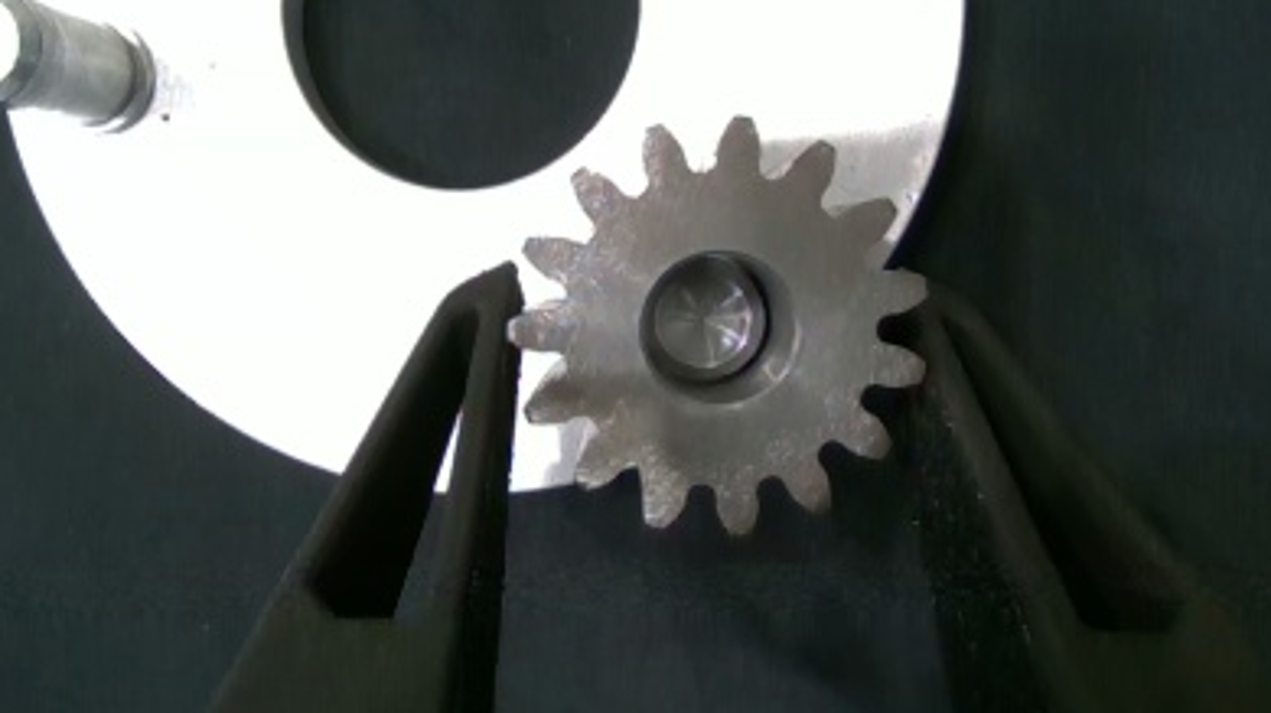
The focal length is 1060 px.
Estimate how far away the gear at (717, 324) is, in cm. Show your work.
True span ~ 3.5 cm
Opposite edges: (520, 316), (875, 331)
Apparent span = sqrt((875 - 520)**2 + (331 - 316)**2) = 355 px
Depth = focal length * true span / apparent span = 1060 * 3.5 / 355 = 10.5 cm
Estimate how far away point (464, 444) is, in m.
0.093
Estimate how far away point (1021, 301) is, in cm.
15.1
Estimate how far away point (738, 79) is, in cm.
14.2
